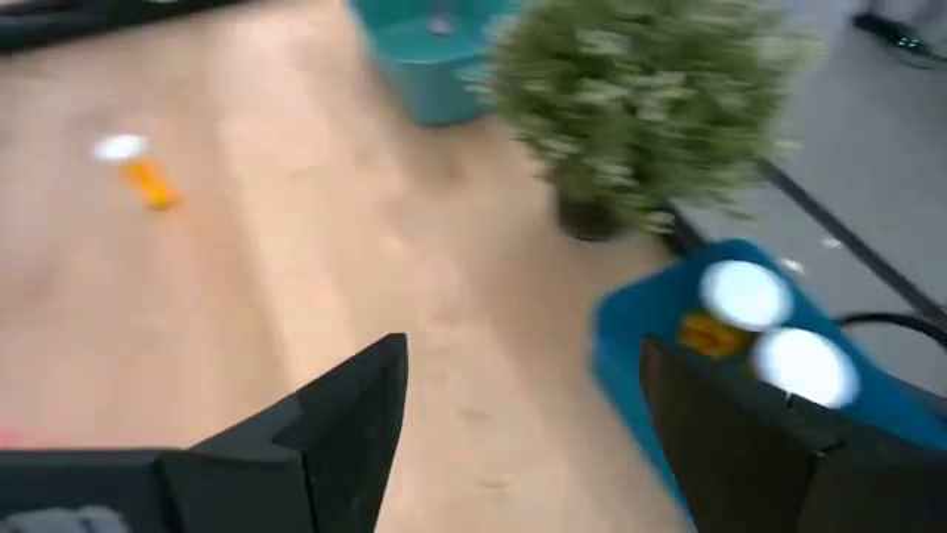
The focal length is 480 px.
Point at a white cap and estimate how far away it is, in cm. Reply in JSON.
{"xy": [804, 364], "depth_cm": 25.9}
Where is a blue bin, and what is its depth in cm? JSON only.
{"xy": [432, 73], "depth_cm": 39.8}
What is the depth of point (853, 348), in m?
0.27
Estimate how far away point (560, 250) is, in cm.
38.4
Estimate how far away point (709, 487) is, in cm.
7.9
